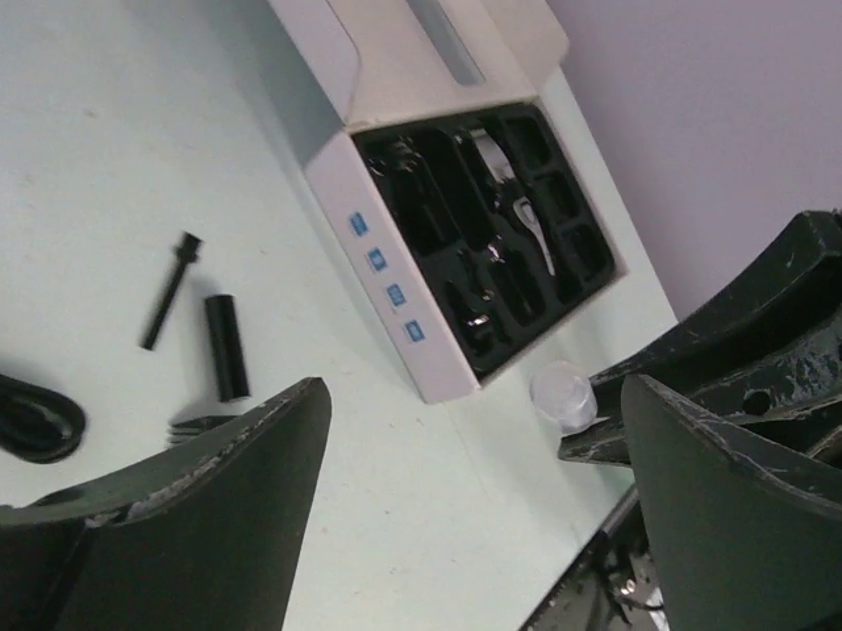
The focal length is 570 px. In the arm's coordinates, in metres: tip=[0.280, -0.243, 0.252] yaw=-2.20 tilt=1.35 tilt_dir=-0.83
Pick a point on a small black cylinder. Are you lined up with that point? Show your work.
Small black cylinder: pixel (232, 381)
Going straight down, the gripper lands at: (192, 481)
Error right in the image ≈ 0.008 m
Error up in the image ≈ 0.057 m
Image right, in the arm's axes = (cos(yaw), sin(yaw)) = (cos(-2.20), sin(-2.20)) = (-0.589, -0.808)
Image up, in the arm's axes = (-sin(yaw), cos(yaw)) = (0.808, -0.589)
Move = error right × image right + error up × image up = 0.008 × (-0.589, -0.808) + 0.057 × (0.808, -0.589) = (0.041, -0.040) m
Goal = tip + move = (0.280, -0.243) + (0.041, -0.040) = (0.321, -0.283) m
Length of the move = √(0.041² + (-0.040)²) = 0.057 m
Lined up (within 0.02 m)? 0.057 ≥ 0.02, so no
